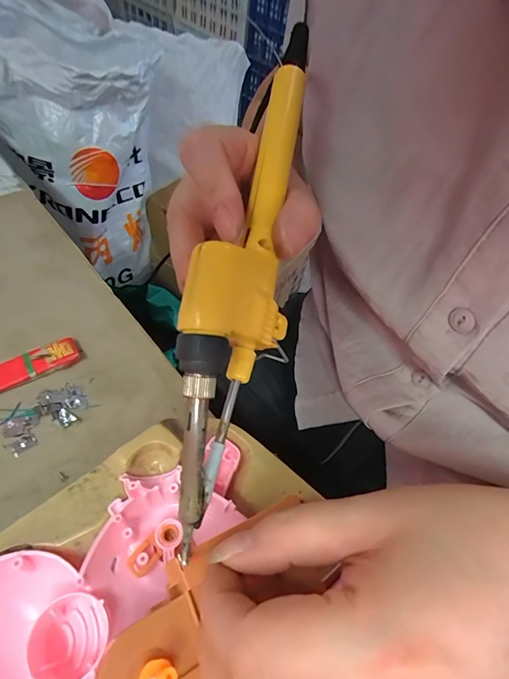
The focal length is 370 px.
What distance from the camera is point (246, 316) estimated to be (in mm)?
142

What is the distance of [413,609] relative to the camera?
91 millimetres

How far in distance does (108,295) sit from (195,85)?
83.7cm

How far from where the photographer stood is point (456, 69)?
0.557ft

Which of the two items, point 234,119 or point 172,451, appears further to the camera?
point 234,119

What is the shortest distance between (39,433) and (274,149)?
0.722ft

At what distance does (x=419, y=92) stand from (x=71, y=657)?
304mm

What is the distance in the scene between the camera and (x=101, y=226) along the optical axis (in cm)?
69.7

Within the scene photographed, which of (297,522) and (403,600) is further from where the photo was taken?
(297,522)

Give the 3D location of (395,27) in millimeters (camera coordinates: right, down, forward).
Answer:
(72, -160, 191)

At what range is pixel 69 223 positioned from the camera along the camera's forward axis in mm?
684

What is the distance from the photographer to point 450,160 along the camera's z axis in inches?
6.72

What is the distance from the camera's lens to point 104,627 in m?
0.151

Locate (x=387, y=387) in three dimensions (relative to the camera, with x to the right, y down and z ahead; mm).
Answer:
(85, 31, 236)

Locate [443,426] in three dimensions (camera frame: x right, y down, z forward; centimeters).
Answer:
(11.4, 5.2, 22.3)

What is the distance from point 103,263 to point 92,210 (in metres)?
0.120

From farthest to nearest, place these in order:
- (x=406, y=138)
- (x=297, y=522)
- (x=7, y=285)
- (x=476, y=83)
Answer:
1. (x=7, y=285)
2. (x=406, y=138)
3. (x=476, y=83)
4. (x=297, y=522)

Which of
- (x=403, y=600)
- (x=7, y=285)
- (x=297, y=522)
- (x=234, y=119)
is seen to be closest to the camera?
(x=403, y=600)

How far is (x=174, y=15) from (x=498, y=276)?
238.8 cm

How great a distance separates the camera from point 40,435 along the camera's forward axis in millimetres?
238

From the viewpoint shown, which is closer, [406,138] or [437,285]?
[437,285]

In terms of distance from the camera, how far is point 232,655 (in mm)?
96

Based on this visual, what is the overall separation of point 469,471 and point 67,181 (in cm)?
69.6
